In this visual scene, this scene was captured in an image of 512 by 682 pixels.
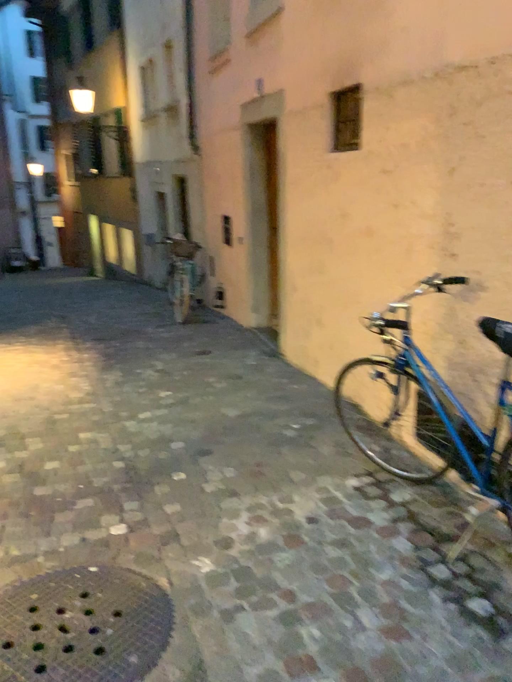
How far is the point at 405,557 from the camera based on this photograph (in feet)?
7.07

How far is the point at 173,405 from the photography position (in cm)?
400

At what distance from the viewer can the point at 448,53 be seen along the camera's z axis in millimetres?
2510

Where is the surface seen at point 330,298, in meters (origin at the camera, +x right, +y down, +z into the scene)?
(0.56, -0.26, 4.12)

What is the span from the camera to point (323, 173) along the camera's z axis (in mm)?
4105

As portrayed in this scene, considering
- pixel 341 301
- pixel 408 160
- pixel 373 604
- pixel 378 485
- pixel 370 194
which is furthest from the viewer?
pixel 341 301

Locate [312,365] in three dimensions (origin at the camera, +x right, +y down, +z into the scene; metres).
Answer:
(0.47, 0.26, 4.62)

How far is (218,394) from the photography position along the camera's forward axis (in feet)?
13.8

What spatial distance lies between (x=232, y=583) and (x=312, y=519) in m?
0.53

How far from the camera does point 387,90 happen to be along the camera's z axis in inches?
121

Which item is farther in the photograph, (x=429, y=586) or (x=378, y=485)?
(x=378, y=485)

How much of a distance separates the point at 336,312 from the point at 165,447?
61.8 inches

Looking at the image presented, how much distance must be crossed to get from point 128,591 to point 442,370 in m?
1.72

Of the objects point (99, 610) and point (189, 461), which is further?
point (189, 461)

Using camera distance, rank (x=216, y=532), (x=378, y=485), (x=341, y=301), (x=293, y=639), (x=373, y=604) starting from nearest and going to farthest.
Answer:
(x=293, y=639), (x=373, y=604), (x=216, y=532), (x=378, y=485), (x=341, y=301)

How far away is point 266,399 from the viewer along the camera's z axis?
4.00 meters

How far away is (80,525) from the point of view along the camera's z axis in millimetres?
2459

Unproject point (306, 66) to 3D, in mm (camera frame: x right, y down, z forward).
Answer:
(381, -1967, 4137)

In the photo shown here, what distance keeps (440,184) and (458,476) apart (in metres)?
1.40

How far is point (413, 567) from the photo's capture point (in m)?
2.09

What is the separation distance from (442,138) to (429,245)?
0.50 metres

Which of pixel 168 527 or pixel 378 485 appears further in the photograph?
pixel 378 485

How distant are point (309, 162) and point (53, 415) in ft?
8.69
